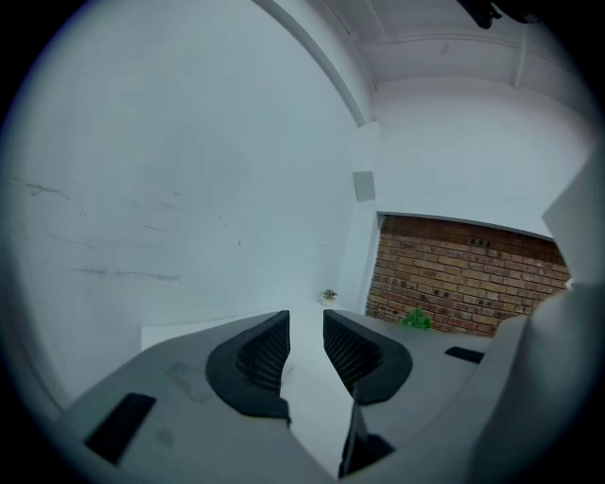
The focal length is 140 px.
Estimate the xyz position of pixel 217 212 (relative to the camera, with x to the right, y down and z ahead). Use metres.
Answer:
(-0.234, -0.082, 0.350)

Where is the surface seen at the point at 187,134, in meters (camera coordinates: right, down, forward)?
(-0.287, -0.266, 0.244)

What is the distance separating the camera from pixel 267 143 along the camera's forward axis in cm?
42.2

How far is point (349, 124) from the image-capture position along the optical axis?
834mm

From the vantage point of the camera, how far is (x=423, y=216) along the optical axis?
80.0cm

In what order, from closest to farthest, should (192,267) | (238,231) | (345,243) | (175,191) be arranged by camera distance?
(175,191)
(192,267)
(238,231)
(345,243)

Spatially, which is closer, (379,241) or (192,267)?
(192,267)

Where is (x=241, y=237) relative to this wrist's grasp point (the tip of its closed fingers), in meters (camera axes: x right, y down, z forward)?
(-0.199, -0.068, 0.305)

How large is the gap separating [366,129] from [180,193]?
128.2cm

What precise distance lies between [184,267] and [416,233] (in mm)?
1297

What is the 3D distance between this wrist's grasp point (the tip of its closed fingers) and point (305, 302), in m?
0.628

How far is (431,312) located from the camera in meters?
0.758

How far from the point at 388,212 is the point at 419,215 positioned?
0.692 ft

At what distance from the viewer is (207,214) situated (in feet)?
1.079

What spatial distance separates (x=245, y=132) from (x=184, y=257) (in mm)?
395

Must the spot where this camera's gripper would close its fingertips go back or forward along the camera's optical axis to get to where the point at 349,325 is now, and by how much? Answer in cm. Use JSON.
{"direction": "back", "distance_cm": 3.6}

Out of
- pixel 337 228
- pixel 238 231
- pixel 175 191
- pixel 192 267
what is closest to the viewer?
pixel 175 191

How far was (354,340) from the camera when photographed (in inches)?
2.60

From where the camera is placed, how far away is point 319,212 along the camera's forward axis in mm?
699

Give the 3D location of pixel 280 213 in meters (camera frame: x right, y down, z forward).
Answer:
(-0.088, -0.108, 0.515)

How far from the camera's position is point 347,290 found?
968 mm

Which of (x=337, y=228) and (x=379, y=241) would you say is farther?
(x=379, y=241)

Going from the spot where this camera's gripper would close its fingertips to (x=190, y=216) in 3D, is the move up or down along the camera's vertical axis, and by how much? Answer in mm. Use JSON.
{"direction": "up", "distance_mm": 117}

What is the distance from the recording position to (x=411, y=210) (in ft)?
2.713

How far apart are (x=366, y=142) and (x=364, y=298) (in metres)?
1.194

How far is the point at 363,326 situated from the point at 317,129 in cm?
79.6

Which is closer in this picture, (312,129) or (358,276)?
(312,129)
